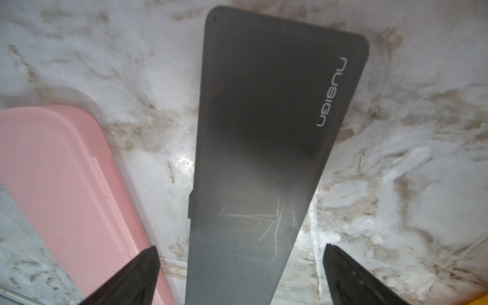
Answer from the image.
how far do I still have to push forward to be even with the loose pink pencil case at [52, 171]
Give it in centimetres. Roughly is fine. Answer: Still 4 centimetres.
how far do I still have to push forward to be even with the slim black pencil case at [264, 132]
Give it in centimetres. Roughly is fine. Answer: Still 2 centimetres.
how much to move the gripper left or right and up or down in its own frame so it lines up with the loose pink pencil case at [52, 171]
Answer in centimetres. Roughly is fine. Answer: The sideways and vertical offset from the gripper's axis to the loose pink pencil case at [52, 171] is 12 centimetres to the left and 3 centimetres up.
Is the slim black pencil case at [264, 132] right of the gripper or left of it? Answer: Right!
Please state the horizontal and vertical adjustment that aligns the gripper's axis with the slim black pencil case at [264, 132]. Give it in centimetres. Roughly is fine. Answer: Move 1 centimetre to the right and 6 centimetres up.
